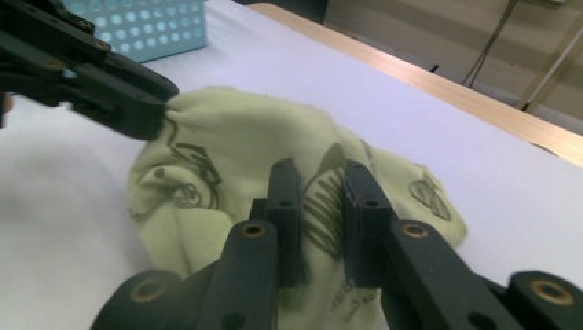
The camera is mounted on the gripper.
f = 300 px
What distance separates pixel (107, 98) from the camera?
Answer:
Roughly 13.5 centimetres.
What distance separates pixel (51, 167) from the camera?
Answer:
Roughly 23.0 centimetres.
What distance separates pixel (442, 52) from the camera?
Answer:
Roughly 129.0 centimetres.
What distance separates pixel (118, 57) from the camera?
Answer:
Roughly 16.1 centimetres.
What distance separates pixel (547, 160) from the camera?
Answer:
Roughly 27.4 centimetres.
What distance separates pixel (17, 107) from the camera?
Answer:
Roughly 28.0 centimetres.
